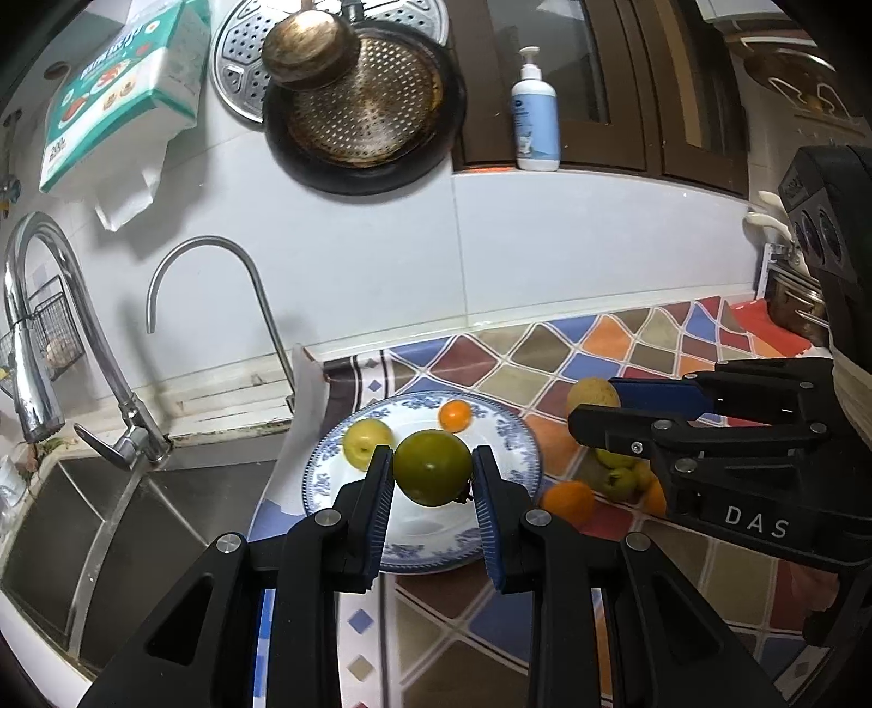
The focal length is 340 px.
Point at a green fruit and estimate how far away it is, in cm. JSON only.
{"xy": [431, 463], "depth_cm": 10.8}
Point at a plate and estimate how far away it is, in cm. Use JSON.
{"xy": [425, 539], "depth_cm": 23.2}
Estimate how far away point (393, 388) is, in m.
0.425
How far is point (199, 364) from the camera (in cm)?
41.4
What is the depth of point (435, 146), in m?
0.304
